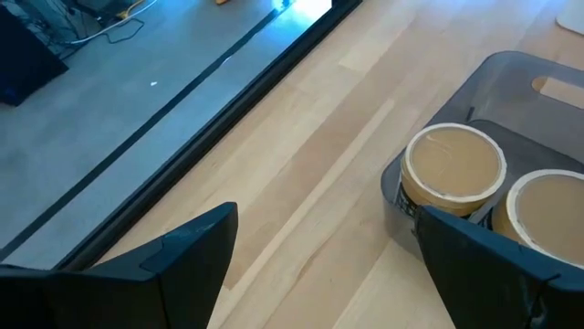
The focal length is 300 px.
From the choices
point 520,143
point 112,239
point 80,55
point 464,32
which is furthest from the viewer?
point 80,55

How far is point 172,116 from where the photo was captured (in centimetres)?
153.2

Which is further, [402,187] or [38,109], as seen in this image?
[38,109]

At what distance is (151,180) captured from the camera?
0.343m

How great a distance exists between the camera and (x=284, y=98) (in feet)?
1.318

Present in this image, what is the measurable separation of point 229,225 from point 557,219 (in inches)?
6.86

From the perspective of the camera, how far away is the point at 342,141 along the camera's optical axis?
13.67 inches

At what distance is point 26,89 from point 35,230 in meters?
1.078

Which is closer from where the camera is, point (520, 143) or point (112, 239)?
point (520, 143)

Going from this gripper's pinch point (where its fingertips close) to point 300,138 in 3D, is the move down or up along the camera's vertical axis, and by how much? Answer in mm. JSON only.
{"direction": "up", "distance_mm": 55}

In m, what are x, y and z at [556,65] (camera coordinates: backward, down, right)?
(-0.248, -0.087, 0.222)

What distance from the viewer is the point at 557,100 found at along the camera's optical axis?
10.37 inches

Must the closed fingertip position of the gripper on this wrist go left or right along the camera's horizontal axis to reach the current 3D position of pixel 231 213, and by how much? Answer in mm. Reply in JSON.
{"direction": "left", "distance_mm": 32}

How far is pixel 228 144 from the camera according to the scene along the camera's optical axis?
0.375m

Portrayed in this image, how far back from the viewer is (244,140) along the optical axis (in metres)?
0.374

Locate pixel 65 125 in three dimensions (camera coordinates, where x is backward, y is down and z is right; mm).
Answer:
(-1647, -237, -1294)

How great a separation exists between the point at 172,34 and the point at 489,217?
2.200 metres

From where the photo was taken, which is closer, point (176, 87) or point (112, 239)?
point (112, 239)

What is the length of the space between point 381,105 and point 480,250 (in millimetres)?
314

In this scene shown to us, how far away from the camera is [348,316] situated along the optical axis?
249 mm

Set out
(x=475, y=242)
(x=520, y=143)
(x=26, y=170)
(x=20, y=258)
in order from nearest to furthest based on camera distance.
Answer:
(x=475, y=242)
(x=520, y=143)
(x=20, y=258)
(x=26, y=170)

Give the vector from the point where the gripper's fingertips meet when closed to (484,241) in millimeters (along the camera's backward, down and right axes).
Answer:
(36, -1, 37)

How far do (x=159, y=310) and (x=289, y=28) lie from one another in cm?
191.0

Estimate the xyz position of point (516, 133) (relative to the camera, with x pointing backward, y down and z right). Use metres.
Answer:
(-0.307, -0.036, 0.232)

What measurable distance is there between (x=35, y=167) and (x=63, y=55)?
0.947m

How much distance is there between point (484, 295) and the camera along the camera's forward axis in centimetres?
7.1

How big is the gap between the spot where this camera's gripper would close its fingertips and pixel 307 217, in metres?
0.197
